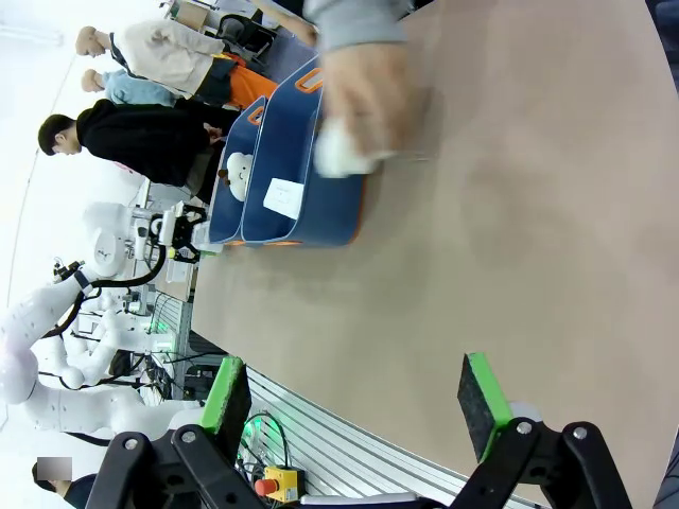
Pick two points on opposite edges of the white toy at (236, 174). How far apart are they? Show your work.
Real size ≈ 8.5 cm
Opposite edges: (233, 194), (241, 153)
Size in the image = sqrt((241 - 233)^2 + (194 - 153)^2) = 42 px
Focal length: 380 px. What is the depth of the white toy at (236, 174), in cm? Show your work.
Depth = focal length * real size / size in the image = 380 * 8.5 / 42 = 76.9 cm
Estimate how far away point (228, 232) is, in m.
0.786
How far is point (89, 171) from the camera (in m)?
3.773
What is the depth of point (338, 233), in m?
0.511
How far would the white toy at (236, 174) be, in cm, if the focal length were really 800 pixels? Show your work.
Depth = focal length * real size / size in the image = 800 * 8.5 / 42 = 161.9 cm
